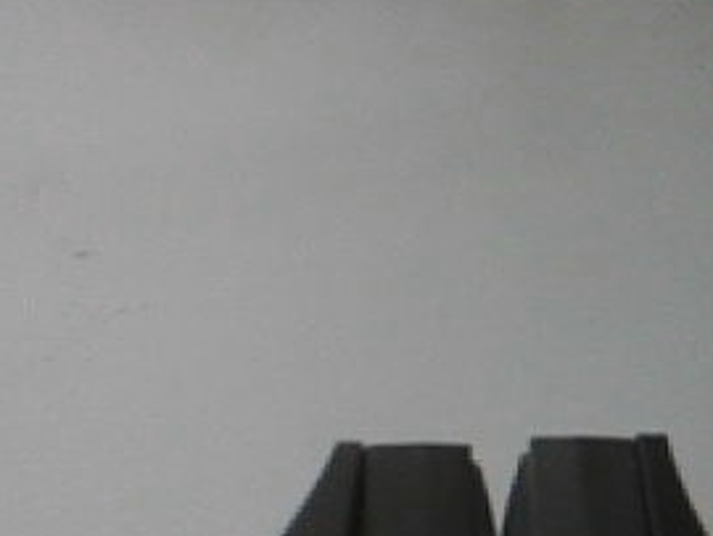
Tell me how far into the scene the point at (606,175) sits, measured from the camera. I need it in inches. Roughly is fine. 84 inches
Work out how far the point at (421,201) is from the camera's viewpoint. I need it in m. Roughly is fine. 2.10 metres
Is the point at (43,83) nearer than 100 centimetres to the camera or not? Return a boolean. false
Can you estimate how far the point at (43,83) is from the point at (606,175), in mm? 1173 millimetres
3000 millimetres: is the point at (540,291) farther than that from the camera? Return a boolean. false
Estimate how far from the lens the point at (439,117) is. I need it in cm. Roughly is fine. 238 centimetres
